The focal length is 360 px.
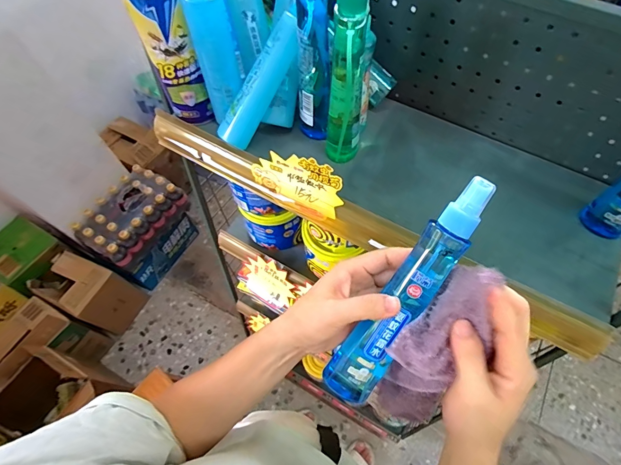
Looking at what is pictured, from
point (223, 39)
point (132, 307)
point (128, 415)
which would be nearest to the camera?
point (128, 415)

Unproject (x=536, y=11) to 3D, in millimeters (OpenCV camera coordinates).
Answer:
(231, -227, 356)

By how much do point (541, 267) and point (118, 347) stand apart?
1571 millimetres

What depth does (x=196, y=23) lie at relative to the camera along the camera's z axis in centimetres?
40.2

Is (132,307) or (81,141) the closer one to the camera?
(81,141)

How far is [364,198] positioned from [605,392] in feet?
5.122

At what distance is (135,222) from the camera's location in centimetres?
135.0

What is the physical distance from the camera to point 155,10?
15.29 inches

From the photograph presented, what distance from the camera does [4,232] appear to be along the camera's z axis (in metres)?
1.362

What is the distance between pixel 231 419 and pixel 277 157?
0.287m

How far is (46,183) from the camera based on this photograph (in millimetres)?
1376

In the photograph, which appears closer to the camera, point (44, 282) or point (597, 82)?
point (597, 82)

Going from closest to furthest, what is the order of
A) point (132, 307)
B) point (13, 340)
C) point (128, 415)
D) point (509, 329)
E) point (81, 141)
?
point (509, 329) < point (128, 415) < point (13, 340) < point (81, 141) < point (132, 307)

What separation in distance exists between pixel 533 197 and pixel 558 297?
134 millimetres

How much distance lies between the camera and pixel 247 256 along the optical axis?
77.9 cm

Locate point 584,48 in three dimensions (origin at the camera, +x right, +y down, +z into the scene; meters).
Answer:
(0.283, -0.190, 0.355)

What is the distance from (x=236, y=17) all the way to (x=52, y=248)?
1259 millimetres

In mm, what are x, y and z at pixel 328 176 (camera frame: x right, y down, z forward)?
(21, -62, 398)

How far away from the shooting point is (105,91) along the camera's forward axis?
4.741ft

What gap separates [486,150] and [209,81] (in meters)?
0.371

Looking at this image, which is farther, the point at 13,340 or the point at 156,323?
the point at 156,323

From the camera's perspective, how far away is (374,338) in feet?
1.018

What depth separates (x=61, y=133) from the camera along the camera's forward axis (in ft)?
4.286
